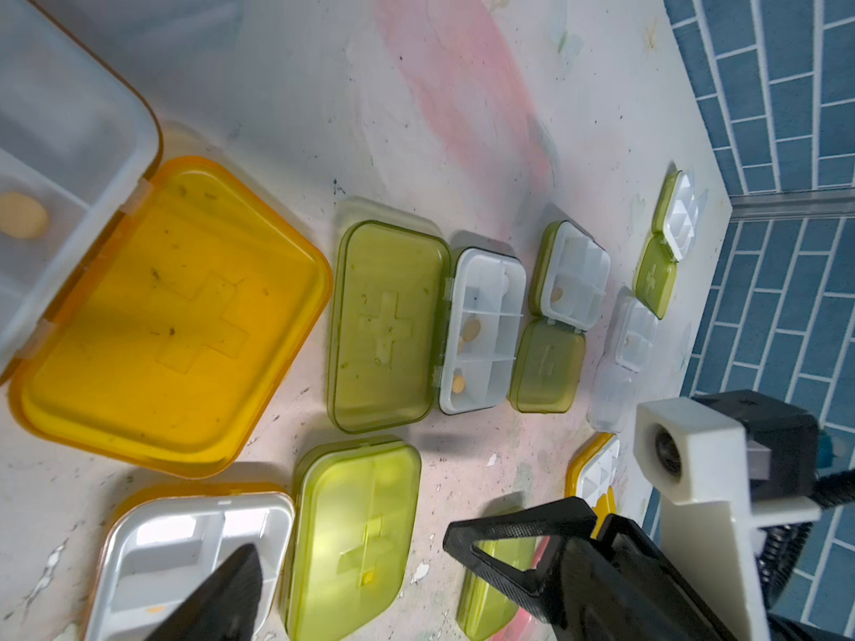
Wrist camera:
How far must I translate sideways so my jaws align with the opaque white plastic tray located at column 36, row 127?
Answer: Left by 4.2 inches
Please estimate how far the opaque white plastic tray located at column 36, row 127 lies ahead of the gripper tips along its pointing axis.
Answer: 2.2 inches
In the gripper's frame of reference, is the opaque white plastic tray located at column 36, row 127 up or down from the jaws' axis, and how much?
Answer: Up by 3.7 inches
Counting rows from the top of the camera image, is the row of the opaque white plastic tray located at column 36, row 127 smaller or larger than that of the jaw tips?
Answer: Smaller
